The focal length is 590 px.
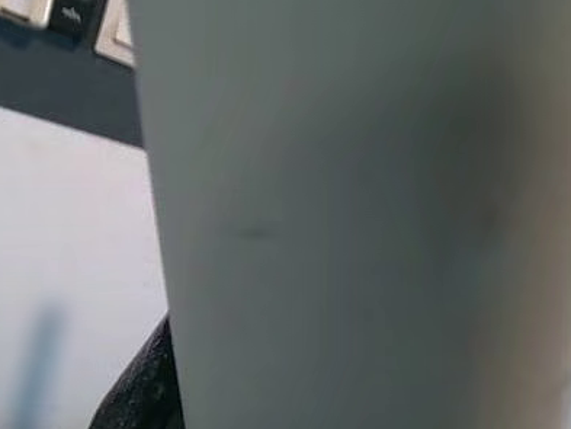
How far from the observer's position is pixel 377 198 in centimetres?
5.1

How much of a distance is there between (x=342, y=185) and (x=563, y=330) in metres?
0.03

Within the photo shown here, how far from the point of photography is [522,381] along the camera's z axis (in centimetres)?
5.6

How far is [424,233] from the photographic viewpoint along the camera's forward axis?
5.1 centimetres

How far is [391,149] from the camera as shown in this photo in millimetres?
50

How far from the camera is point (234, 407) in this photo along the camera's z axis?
2.19 inches

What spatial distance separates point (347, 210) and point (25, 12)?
556mm

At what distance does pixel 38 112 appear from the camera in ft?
1.89

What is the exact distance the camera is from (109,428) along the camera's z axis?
0.06 metres

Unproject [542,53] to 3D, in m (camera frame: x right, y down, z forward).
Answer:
(0.020, -0.013, 0.047)

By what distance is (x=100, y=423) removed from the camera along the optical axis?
2.53 inches

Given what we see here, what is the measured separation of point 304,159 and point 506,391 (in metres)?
0.03

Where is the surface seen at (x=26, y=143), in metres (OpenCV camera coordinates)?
(-0.256, -0.070, 0.584)

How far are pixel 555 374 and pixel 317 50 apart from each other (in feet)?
0.13

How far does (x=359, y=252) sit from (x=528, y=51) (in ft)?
0.07

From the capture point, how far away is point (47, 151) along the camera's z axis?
598 millimetres

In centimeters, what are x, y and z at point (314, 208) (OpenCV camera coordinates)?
(0.3, 0.0, 5.2)
